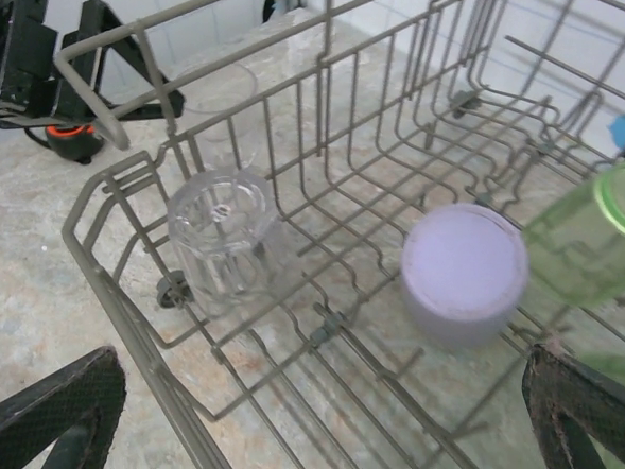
Looking down from my wrist, is the lavender cup @ (464, 273) off to my left? Return JSON.
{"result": false}
How far away is the green cup @ (594, 230) from the hand's fingertips? [centimetres] Return JSON.
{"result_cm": 25.9}
How far does the TCP still need to travel forward to reach the level of the lavender cup @ (464, 273)? [centimetres] Return JSON.
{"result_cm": 10.5}
